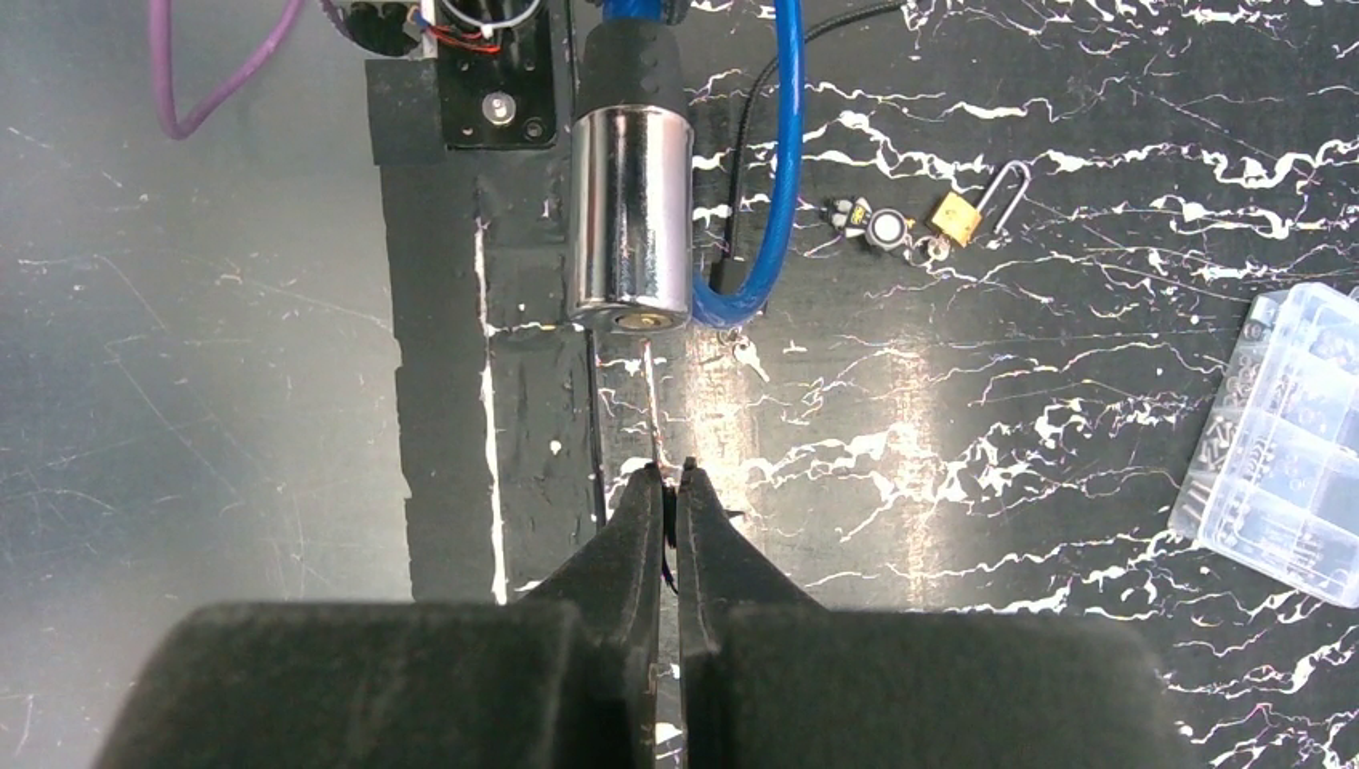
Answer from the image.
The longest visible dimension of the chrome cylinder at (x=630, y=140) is 43 mm.
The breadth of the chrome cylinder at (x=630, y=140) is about 23 mm.
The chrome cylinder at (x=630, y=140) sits 131 mm from the camera.
